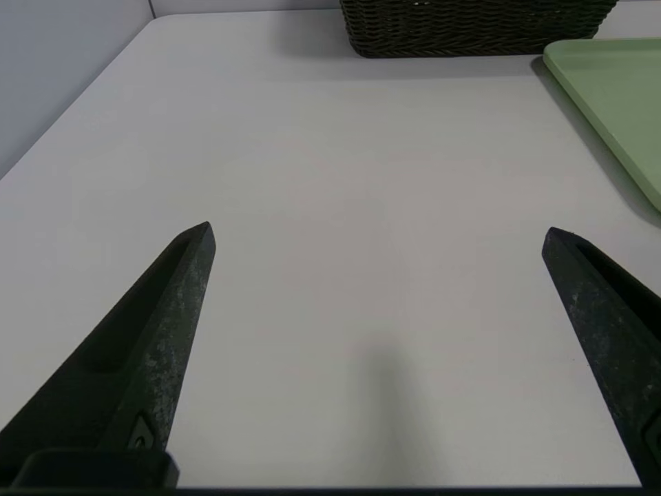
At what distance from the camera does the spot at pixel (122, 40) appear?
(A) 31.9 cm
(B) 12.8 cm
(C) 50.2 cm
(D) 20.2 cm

(C) 50.2 cm

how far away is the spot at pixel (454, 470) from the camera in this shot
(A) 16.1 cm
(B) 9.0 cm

(A) 16.1 cm

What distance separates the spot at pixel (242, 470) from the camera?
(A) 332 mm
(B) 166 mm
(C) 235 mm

(B) 166 mm

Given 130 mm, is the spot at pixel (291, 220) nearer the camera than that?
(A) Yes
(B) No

(B) No

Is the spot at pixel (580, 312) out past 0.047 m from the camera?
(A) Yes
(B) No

(A) Yes

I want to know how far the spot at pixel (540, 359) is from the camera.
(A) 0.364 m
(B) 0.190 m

(B) 0.190 m

